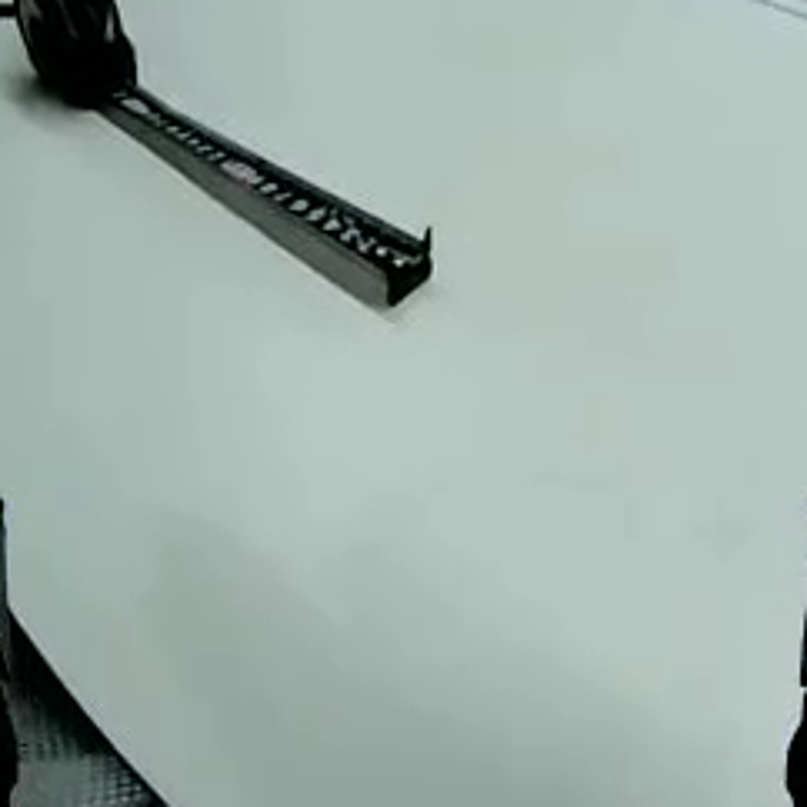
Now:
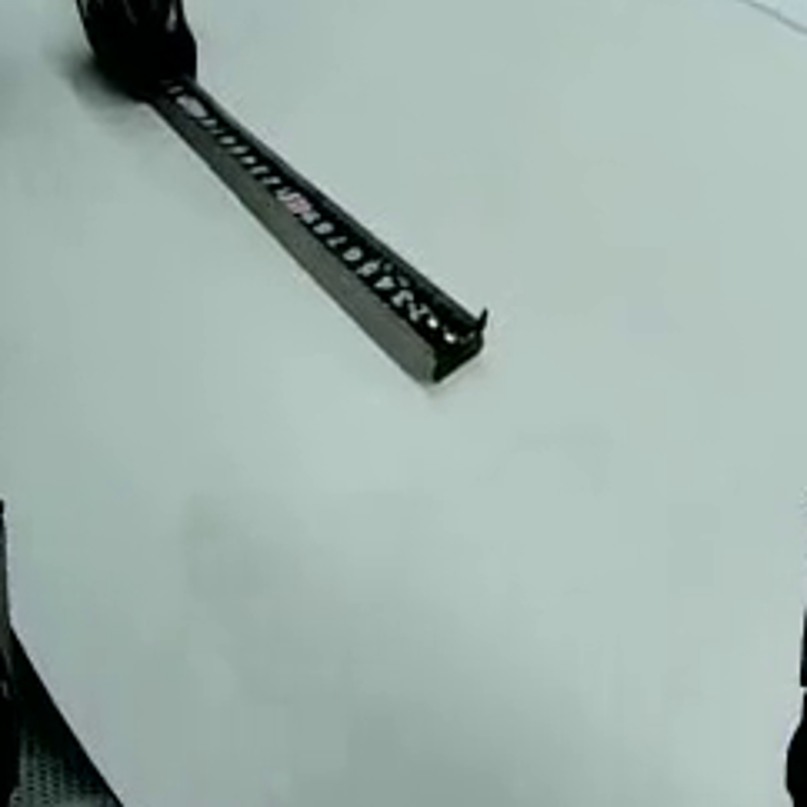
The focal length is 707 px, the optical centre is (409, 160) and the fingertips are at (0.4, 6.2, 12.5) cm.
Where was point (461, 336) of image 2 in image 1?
[409, 259]
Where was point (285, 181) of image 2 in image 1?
[228, 154]
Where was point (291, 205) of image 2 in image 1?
[237, 173]
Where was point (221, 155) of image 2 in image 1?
[167, 143]
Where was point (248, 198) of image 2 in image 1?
[195, 175]
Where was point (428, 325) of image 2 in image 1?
[377, 253]
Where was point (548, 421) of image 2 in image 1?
[505, 333]
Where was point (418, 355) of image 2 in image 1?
[371, 283]
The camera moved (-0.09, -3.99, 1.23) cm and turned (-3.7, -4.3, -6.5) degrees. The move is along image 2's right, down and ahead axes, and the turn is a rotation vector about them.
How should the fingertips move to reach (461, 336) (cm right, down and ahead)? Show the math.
In image 1: (409, 259)
Lens distortion: small
With the camera's turn undone = (409, 259) rotated by (3.7, 4.3, 6.5) degrees = (453, 215)
Parallax in y = 215 − 336 = -121 px
Pixels from centre = 215 − 160 = 55 px
Depth = (focal length × move down − pixels from centre × move ahead) / parallax = (707 × (-3.99) − 55 × 1.23) / (-121) = (-2820.93 − 67.65) / (-121) = -2888.58 / (-121) = 23.9 cm
Right of the camera ≈ 1.8 cm
Down from the camera ≈ 6.1 cm
Offset = (right, down, depth) − fingertips = (1.8, 6.1, 23.9) − (0.4, 6.2, 12.5) = (1.4, -0.1, 11.4) cm
Would closing now pinch that exact spot? no
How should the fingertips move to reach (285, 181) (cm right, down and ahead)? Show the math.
In image 1: (228, 154)
Lens distortion: small
With the camera's turn undone = (228, 154) rotated by (3.7, 4.3, 6.5) degrees = (287, 92)
Parallax in y = 92 − 181 = -89 px
Pixels from centre = 92 − 160 = -68 px
Depth = (focal length × move down − pixels from centre × move ahead) / parallax = (707 × (-3.99) − (-68) × 1.23) / (-89) = (-2820.93 − (-83.64)) / (-89) = -2737.29 / (-89) = 30.8 cm
Right of the camera = (x − centre x) × depth / focal length = (285 − 409) × 30.8 / 707 = -5.4 cm
Down from the camera = (y − centre y) × depth / focal length = (181 − 160) × 30.8 / 707 = 0.9 cm
Offset = (right, down, depth) − fingertips = (-5.4, 0.9, 30.8) − (0.4, 6.2, 12.5) = (-5.8, -5.3, 18.3) cm
Would closing now pinch that exact spot? no
